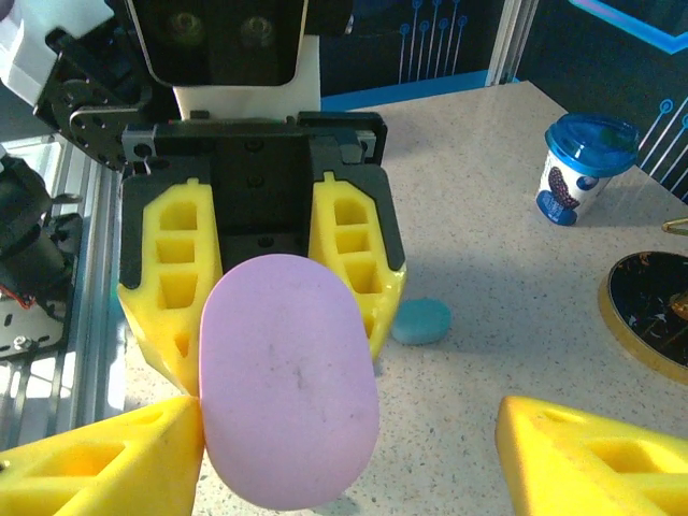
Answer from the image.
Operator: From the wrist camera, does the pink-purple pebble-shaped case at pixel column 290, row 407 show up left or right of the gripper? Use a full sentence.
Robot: Measured against the claw, the pink-purple pebble-shaped case at pixel column 290, row 407 lies left.
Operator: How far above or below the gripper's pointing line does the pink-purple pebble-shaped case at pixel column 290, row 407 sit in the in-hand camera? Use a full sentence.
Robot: In the gripper's own frame, the pink-purple pebble-shaped case at pixel column 290, row 407's up/down displacement from the approach line is 3 millimetres up.
